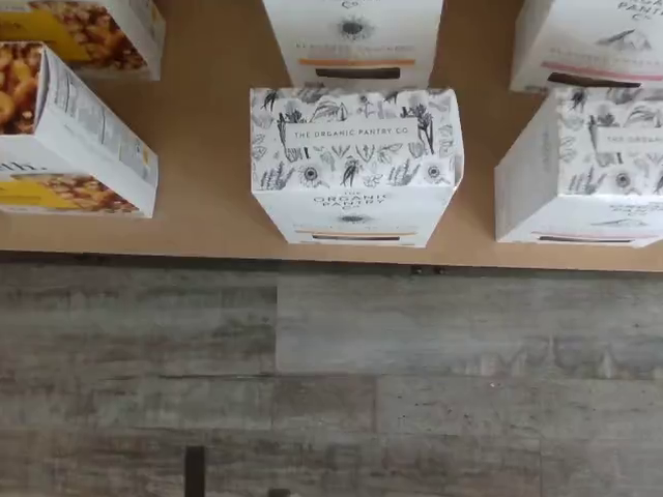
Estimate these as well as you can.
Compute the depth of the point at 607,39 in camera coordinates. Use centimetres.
44.0 cm

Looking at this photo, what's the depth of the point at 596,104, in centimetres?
36.1 cm

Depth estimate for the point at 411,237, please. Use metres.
0.493 m

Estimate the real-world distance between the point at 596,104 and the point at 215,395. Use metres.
0.416 m

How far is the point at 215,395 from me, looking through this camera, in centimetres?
59.6 cm

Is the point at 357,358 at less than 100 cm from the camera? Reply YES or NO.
YES

